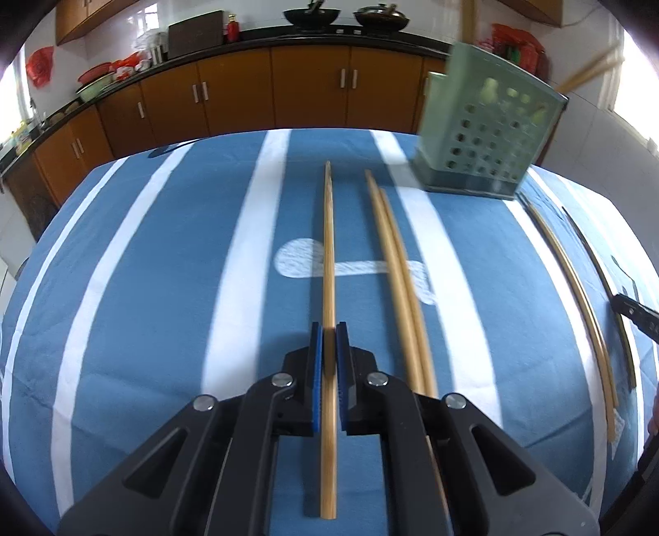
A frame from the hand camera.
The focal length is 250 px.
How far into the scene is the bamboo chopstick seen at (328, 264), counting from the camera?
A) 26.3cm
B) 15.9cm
B
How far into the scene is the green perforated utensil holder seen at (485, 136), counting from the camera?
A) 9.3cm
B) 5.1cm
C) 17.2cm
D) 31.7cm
C
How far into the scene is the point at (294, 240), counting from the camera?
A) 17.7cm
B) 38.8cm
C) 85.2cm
A
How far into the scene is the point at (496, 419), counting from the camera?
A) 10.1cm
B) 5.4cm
A
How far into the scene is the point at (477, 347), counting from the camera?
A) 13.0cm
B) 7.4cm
A
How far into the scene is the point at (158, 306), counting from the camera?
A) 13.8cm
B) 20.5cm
A
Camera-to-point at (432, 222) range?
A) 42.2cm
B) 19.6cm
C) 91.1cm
B
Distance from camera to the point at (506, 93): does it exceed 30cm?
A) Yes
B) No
B
